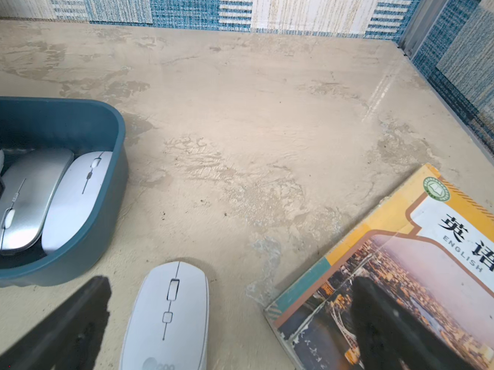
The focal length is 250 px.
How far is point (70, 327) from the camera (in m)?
0.073
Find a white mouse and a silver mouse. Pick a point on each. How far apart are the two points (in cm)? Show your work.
White mouse: at (166, 334), depth ≈ 17.5 cm
Silver mouse: at (12, 219), depth ≈ 22.2 cm
Difference across the image ≈ 16.1 cm
Depth difference = 22.2 − 17.5 = 4.7 cm
Distance = √(difference across the image² + depth difference²) = √(16.1² + 4.7²) = 16.8 cm
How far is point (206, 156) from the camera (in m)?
0.312
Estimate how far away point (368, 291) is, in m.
0.085
